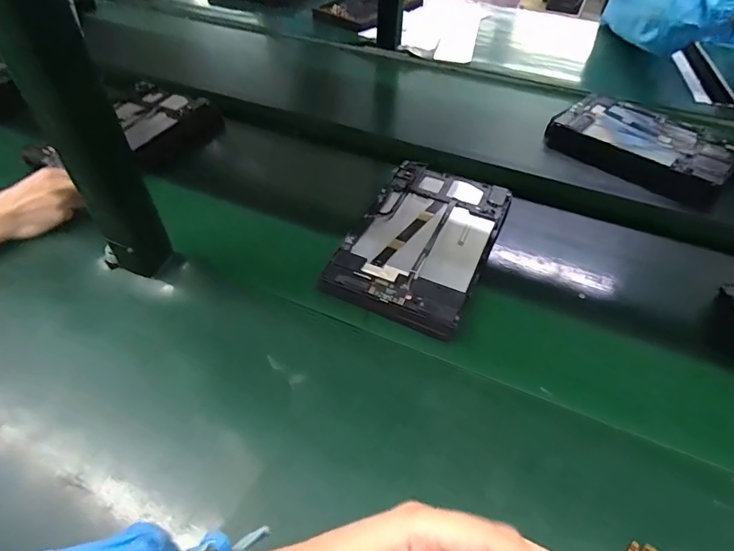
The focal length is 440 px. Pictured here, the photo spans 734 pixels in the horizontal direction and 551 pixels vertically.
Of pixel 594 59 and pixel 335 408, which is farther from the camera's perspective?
pixel 594 59

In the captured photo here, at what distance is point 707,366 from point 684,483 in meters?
0.160

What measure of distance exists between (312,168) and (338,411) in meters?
0.783

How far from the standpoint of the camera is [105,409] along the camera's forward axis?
41.1 cm

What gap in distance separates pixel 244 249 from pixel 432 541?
88.0 centimetres

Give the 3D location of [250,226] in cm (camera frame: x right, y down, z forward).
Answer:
(-26.0, -10.9, 97.2)

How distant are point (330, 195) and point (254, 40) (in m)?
0.468

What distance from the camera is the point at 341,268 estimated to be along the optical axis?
1.526 ft

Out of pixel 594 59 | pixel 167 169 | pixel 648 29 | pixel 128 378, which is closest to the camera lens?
pixel 128 378

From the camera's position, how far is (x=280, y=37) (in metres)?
1.202

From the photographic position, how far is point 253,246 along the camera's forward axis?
1.004m

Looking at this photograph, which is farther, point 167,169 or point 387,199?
point 167,169

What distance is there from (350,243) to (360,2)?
0.704 m

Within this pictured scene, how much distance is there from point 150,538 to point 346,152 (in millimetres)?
1028

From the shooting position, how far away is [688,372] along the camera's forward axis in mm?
449

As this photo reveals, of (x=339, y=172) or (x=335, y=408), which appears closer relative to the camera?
(x=335, y=408)

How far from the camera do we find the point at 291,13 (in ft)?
3.719

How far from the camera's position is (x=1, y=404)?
15.96 inches

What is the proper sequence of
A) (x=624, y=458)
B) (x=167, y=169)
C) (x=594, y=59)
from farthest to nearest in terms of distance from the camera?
(x=594, y=59) > (x=167, y=169) > (x=624, y=458)

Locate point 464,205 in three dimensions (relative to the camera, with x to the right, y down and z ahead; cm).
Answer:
(12.2, -8.7, 54.3)

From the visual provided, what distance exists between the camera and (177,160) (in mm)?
679

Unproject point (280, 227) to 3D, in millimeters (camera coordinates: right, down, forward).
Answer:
(-209, -116, 1060)

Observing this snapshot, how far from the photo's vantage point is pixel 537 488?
35.2cm
